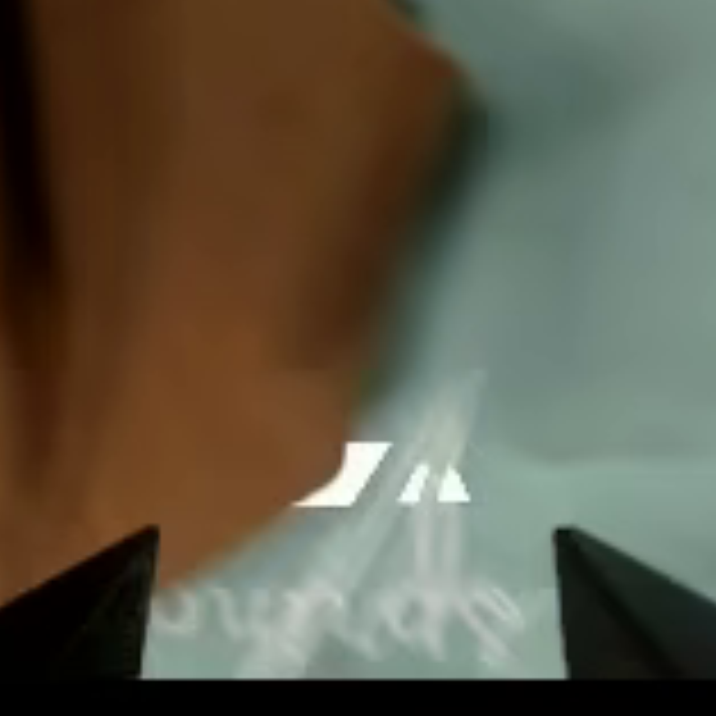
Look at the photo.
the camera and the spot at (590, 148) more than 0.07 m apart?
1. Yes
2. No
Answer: 1
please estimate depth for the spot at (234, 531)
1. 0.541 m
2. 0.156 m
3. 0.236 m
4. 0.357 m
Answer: 3
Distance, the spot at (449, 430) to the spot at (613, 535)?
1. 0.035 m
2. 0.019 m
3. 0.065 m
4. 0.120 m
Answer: 1
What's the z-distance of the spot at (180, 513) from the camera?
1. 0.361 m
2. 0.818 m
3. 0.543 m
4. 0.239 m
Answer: 4
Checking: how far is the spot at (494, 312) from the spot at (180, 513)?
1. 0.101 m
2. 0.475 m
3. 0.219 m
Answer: 1
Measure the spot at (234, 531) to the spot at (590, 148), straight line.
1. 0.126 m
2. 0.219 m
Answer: 1
